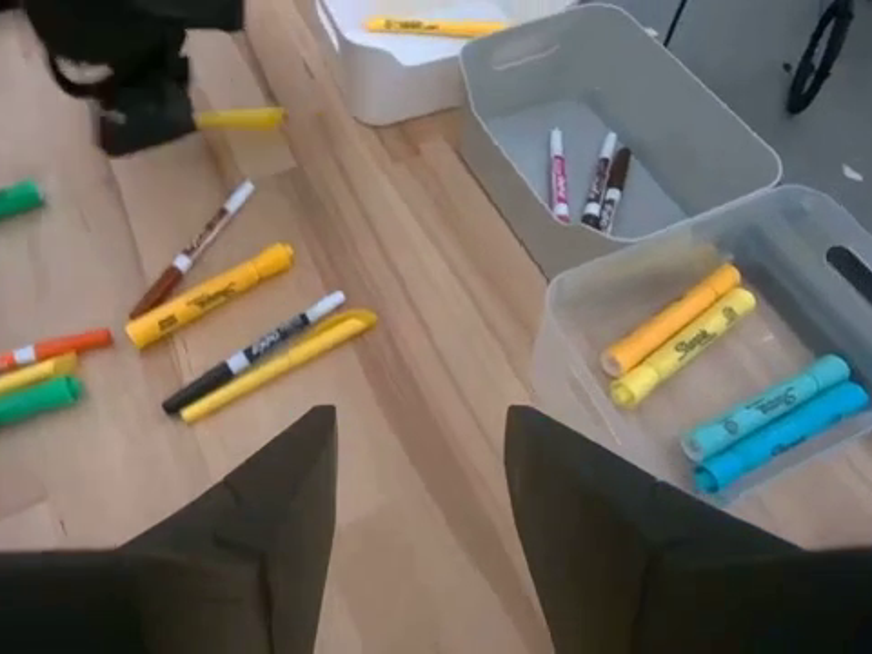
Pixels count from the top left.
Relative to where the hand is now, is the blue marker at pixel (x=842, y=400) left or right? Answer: right
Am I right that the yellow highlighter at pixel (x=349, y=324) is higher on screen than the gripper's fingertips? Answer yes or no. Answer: yes
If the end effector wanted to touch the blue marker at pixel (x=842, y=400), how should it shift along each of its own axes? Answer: 26.9 centimeters to the right; 10.5 centimeters down; 21.5 centimeters forward
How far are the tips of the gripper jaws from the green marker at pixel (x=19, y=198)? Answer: 44.0 centimeters
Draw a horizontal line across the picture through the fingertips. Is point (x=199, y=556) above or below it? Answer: below
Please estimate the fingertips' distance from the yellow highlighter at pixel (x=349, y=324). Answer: 28.0 centimeters
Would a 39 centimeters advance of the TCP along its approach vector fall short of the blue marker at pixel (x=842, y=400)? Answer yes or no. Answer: no
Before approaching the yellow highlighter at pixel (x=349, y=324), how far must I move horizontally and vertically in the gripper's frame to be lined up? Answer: 2.5 centimeters to the left; 7.6 centimeters down
